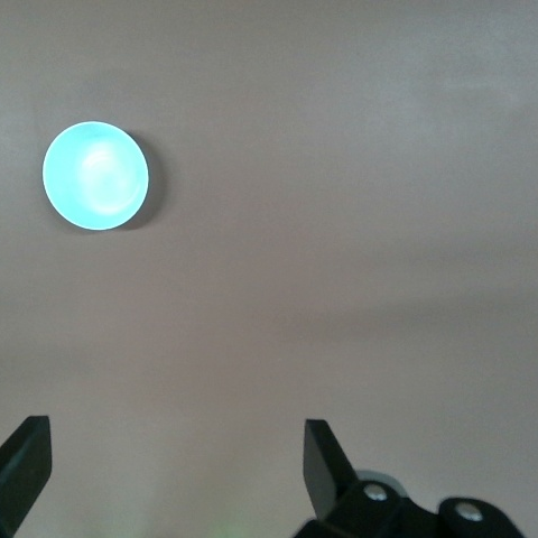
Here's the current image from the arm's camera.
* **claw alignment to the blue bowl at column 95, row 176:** 12.5 cm left, 13.1 cm up
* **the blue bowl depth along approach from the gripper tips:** 38.3 cm
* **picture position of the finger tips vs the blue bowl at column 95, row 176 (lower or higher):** lower
